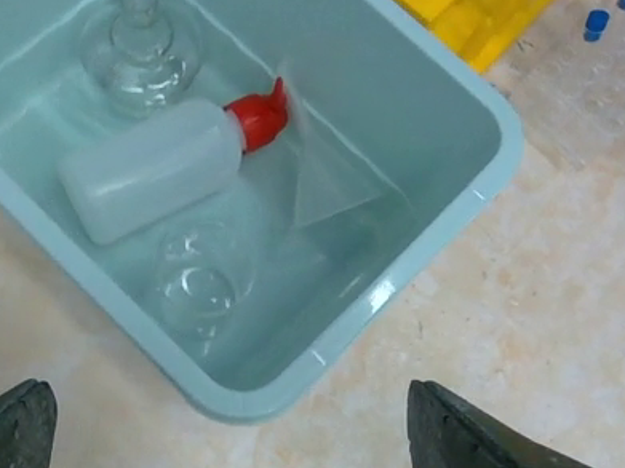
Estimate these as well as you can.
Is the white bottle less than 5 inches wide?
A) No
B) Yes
B) Yes
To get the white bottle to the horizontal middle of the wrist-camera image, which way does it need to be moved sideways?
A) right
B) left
A) right
